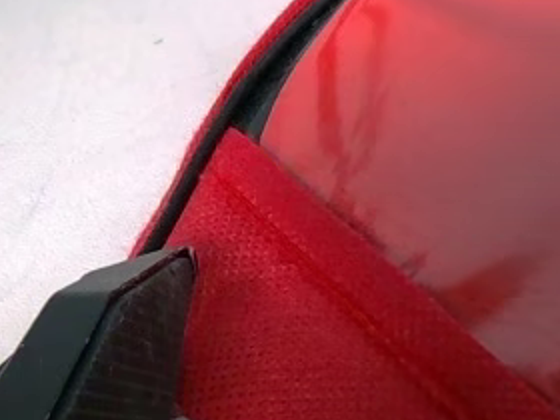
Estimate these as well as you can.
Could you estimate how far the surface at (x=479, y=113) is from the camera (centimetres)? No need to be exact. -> Approx. 12 centimetres.
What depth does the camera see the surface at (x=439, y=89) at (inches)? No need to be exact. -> Approx. 5 inches.
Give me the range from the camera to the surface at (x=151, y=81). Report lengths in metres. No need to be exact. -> Approx. 0.17 metres.
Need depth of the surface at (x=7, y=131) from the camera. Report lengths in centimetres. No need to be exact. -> Approx. 17 centimetres.
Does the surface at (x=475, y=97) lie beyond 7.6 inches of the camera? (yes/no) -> No.
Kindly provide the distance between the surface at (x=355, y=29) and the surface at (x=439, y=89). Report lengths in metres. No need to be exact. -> Approx. 0.02 metres.
